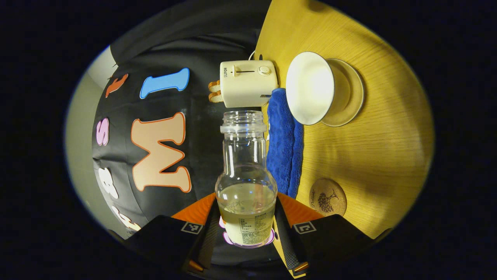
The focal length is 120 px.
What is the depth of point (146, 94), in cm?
41.0
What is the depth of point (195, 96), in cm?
46.3
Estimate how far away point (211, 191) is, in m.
0.472
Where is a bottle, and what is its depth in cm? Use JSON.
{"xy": [245, 191], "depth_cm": 9.6}
